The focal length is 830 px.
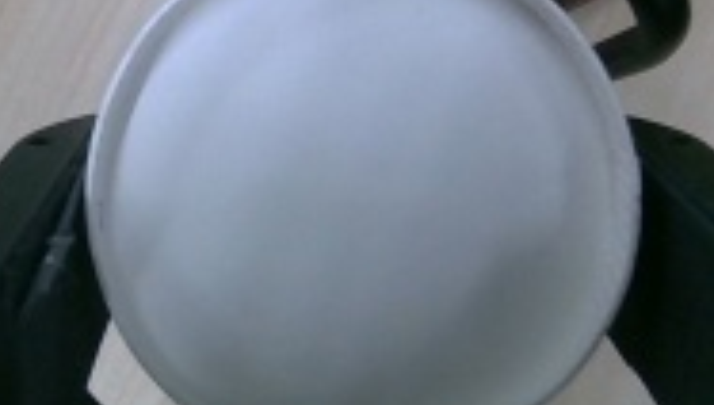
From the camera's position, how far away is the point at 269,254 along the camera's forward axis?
0.269ft

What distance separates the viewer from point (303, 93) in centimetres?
8.1

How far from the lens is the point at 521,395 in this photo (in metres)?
0.084

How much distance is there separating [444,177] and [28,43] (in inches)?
6.70

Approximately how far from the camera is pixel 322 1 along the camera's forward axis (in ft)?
0.264

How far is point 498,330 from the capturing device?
84 millimetres

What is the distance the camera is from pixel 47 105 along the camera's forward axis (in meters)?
0.217

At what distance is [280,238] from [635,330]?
0.041 meters

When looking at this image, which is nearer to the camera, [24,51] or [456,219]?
[456,219]

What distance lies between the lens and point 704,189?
0.279 feet

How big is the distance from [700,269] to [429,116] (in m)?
0.029

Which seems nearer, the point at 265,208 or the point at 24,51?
the point at 265,208

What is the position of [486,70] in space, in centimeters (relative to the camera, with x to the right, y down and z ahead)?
(1.2, -1.3, 8.2)

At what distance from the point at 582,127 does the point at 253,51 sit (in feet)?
0.108

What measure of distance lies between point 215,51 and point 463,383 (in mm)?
40

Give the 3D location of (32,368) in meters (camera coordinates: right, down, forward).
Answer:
(-0.028, 0.014, 0.070)

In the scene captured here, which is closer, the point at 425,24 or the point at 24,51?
the point at 425,24

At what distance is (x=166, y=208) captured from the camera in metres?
0.081

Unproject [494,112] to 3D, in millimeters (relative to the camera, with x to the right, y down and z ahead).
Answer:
(13, -9, 82)

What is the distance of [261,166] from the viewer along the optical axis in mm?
81
